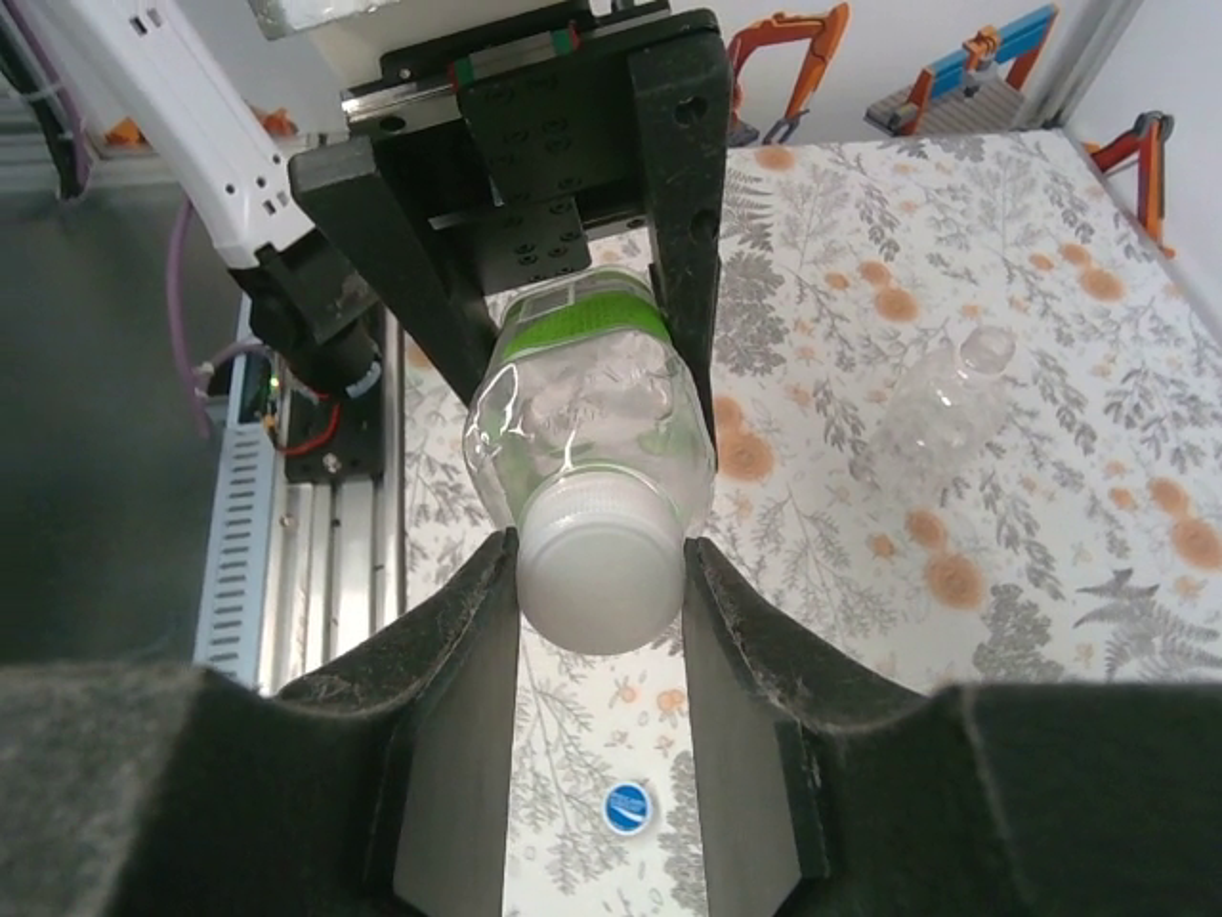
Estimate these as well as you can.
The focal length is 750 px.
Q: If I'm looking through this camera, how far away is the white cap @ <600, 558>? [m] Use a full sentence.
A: Relative to the camera, the white cap @ <600, 558> sits at a depth of 0.134 m.
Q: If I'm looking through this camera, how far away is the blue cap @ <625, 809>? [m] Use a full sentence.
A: Relative to the camera, the blue cap @ <625, 809> sits at a depth of 0.430 m.
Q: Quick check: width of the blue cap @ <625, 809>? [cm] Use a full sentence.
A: The blue cap @ <625, 809> has a width of 3.0 cm.
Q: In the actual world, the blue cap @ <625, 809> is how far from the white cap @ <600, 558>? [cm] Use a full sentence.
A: Measured in 3D, the distance from the blue cap @ <625, 809> to the white cap @ <600, 558> is 34.9 cm.
